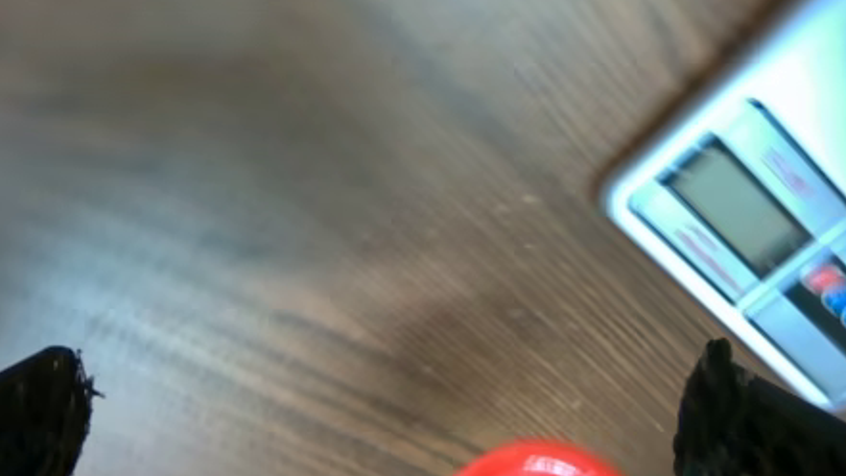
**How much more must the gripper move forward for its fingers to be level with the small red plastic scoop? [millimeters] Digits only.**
42

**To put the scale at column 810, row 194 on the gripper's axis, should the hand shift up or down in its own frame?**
down

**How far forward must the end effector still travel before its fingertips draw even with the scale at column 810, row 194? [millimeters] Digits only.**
124

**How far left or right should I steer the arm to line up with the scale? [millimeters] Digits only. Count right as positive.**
150

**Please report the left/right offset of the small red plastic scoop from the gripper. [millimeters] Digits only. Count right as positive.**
38

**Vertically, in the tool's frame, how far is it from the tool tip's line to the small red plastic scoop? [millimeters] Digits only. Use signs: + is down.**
75

